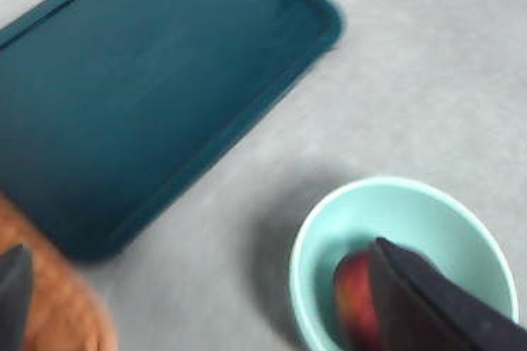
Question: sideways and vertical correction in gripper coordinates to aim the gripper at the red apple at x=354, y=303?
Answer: It's 78mm right and 145mm down.

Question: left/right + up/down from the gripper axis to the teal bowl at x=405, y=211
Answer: Move 117mm right and 118mm down.

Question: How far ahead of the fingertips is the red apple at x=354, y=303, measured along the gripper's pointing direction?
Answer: That'd be 175mm.

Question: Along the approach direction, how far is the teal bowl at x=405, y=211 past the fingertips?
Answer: 224mm or so.

